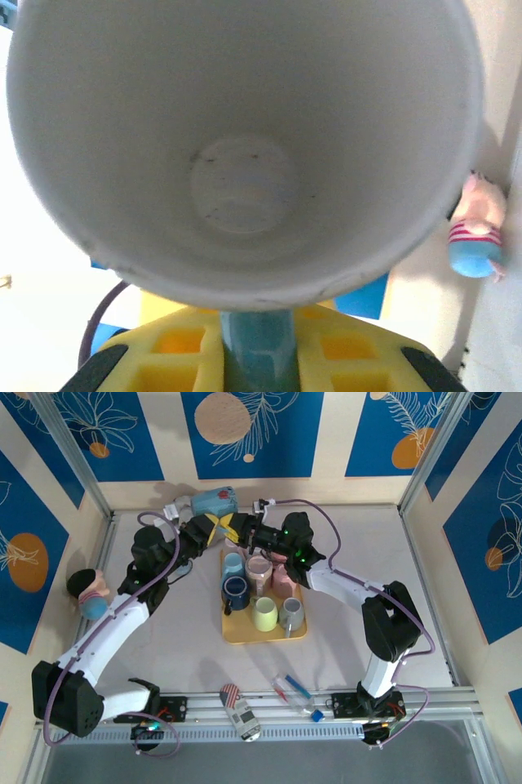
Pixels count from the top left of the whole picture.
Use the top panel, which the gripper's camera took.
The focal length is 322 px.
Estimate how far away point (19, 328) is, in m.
0.731
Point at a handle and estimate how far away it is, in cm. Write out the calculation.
Position in the image: (257, 338)
Edges: (224, 354), (296, 349)
Apparent size = √((296 − 224)² + (354 − 349)²) = 72 px
Real size ≈ 1.5 cm
Distance from the camera = focal length × real size / apparent size = 322 × 1.5 / 72 = 6.7 cm
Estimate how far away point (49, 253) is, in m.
0.699
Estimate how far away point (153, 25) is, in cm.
8.1
